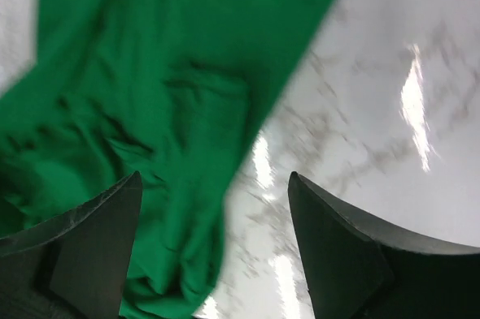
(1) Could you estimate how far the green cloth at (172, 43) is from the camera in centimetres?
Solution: about 21.4 centimetres
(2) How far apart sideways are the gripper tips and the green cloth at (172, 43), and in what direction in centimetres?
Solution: left: 2.8 centimetres
